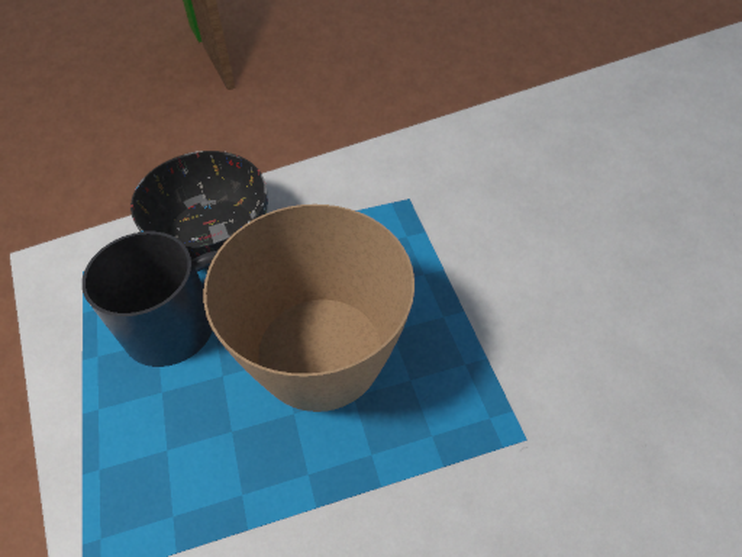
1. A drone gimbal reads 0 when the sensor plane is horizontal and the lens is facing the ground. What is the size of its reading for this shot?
36 degrees
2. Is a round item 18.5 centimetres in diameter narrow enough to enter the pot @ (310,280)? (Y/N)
N
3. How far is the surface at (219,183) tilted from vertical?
31 degrees
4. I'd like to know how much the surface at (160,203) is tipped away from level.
63 degrees
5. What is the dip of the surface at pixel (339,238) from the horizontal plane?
80 degrees
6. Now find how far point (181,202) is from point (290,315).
16.3 centimetres
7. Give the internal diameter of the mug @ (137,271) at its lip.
7.0 centimetres
